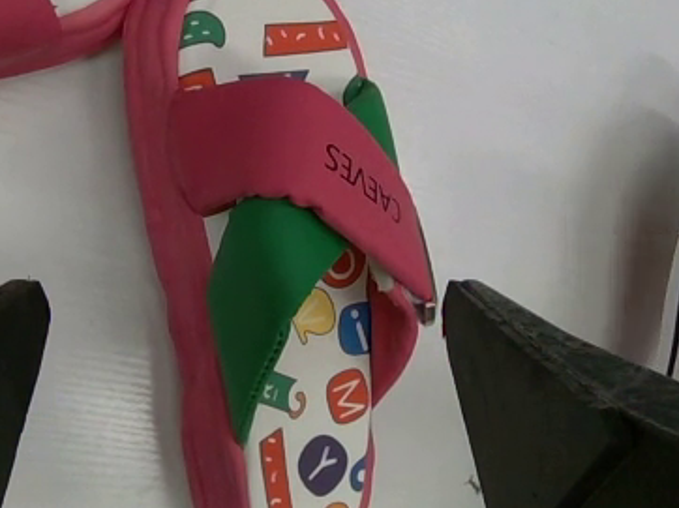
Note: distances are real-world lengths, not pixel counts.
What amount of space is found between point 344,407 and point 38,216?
0.15m

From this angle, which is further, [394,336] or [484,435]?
[394,336]

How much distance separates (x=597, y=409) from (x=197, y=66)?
0.677 feet

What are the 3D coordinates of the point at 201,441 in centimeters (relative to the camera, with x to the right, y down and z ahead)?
(-5.5, 7.4, 29.0)

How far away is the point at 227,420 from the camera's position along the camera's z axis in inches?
10.98

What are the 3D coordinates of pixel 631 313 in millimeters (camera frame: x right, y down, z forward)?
(173, 35, 455)

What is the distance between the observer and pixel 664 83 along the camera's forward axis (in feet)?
1.49

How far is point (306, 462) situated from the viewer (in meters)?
0.30

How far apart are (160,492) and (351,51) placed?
0.20 meters

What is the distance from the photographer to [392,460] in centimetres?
37.7

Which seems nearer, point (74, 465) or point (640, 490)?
point (640, 490)

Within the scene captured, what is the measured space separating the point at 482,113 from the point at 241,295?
0.645 ft

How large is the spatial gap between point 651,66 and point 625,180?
71mm

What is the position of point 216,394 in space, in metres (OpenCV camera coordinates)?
(-0.047, 0.053, 0.279)

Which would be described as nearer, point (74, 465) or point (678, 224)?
point (74, 465)

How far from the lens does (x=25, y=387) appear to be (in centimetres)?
13.7

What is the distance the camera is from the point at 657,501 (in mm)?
74

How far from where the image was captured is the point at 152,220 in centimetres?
27.6

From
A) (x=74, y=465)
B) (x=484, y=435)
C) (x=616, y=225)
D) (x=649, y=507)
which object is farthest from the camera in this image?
(x=616, y=225)

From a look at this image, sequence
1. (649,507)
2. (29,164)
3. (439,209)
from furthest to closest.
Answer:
1. (439,209)
2. (29,164)
3. (649,507)

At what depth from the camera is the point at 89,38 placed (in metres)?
0.26

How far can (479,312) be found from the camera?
0.429ft

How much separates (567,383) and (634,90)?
391mm
